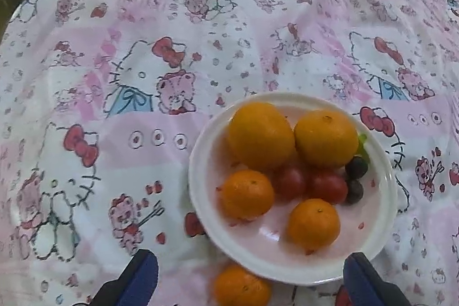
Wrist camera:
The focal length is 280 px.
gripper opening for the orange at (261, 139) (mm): 62
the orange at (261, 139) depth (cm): 23
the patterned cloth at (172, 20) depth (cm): 34
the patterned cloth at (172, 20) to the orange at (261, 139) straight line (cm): 25
